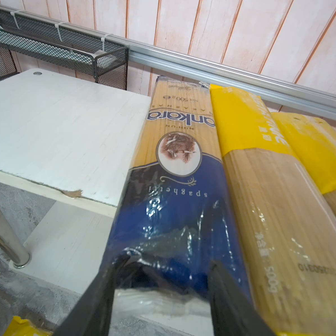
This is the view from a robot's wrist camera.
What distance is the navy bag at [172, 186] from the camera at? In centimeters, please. Somewhere near 13.6 centimeters.
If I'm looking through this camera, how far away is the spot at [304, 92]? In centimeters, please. It's 32.8 centimeters away.
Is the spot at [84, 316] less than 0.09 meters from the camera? yes
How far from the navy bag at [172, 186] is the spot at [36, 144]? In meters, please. About 0.140 meters.
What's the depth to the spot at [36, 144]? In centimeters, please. Depth: 17.5 centimeters.
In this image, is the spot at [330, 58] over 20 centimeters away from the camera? yes
